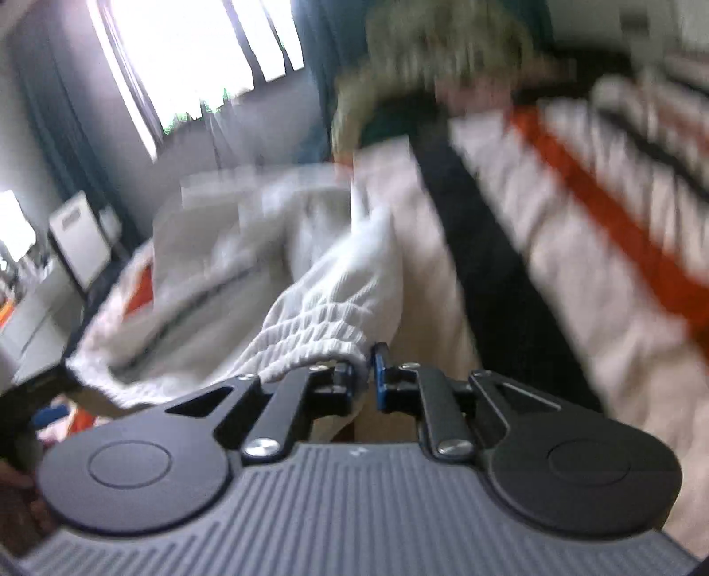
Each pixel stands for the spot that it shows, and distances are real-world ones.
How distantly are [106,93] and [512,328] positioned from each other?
7.567 feet

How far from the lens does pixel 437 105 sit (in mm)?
1126

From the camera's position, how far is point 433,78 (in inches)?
43.78

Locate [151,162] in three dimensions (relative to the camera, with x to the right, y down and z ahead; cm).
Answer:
(-126.6, -69.9, 161.0)

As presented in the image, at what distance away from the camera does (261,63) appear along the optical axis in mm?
1505

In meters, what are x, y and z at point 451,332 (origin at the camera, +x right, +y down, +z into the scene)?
(0.080, 0.048, 0.283)

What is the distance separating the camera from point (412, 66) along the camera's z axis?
3.792ft

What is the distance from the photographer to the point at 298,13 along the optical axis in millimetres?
1179

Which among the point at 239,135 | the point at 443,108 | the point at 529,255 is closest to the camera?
the point at 529,255

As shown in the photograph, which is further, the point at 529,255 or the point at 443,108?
the point at 443,108

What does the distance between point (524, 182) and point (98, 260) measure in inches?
66.27

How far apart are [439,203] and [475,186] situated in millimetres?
66

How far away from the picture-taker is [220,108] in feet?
4.621

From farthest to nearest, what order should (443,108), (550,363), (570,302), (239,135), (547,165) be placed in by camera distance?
(239,135), (443,108), (547,165), (570,302), (550,363)

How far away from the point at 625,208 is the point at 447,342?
11.99 inches

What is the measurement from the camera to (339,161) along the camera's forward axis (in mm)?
1279

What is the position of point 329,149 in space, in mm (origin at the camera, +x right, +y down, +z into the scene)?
(-147, -594, 1434)

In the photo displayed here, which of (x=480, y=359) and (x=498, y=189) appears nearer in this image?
(x=480, y=359)

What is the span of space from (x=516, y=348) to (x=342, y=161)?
1173mm

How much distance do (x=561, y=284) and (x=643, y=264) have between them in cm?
10.6

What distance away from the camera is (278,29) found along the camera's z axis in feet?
4.559

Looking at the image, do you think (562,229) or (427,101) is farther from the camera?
(427,101)

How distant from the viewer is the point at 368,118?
1205mm
